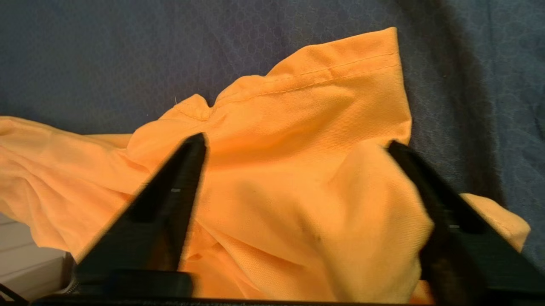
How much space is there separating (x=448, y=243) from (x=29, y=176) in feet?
1.22

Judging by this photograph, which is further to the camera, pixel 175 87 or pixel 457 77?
pixel 175 87

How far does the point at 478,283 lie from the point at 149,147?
179 mm

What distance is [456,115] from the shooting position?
0.423 ft

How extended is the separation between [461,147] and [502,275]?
7.9 cm

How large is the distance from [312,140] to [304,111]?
0.02m

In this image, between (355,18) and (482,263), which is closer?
(482,263)

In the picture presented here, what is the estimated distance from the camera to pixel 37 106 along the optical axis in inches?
12.61

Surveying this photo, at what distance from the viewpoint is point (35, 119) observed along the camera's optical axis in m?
0.32

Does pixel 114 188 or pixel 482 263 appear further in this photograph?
pixel 114 188

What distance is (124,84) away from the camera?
0.781ft

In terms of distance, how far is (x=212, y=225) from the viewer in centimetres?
15.2

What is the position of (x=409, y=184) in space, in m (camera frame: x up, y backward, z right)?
(-0.011, -0.094, 0.046)

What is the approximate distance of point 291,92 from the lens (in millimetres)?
148

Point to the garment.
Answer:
(298, 191)

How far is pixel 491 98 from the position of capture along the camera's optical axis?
4.64 inches

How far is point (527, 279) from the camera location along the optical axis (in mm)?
63

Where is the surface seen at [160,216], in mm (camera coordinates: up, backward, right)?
(-18, -78, -32)
